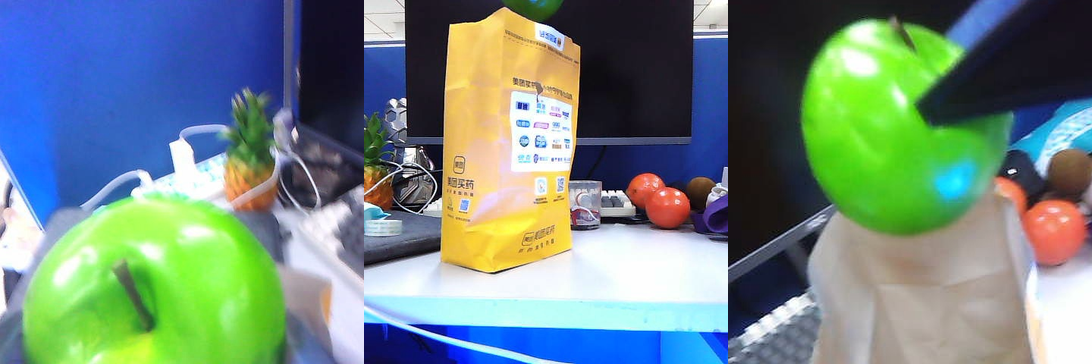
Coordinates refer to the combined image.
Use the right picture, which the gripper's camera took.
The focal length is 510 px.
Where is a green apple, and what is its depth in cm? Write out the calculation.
Location: (886, 128)
Opposite edges: (830, 39), (963, 212)
Size in the image = √((963 - 830)² + (212 - 39)²) = 218 px
Actual size ≈ 7.7 cm
Distance = focal length × actual size / size in the image = 510 × 7.7 / 218 = 18.0 cm
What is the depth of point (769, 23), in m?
0.452
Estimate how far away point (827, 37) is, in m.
0.482
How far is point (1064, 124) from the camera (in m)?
0.736
